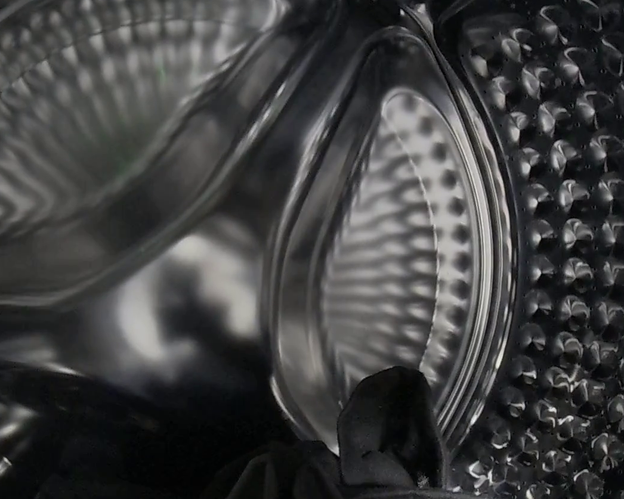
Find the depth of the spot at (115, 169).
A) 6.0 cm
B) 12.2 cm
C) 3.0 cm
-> B
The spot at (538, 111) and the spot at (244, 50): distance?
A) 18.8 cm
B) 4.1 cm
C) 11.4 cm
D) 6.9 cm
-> A
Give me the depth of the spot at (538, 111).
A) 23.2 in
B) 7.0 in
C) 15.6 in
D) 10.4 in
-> B
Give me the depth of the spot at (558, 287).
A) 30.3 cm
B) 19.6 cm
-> B
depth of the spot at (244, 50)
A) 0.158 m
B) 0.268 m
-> A
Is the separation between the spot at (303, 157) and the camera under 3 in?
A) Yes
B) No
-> B
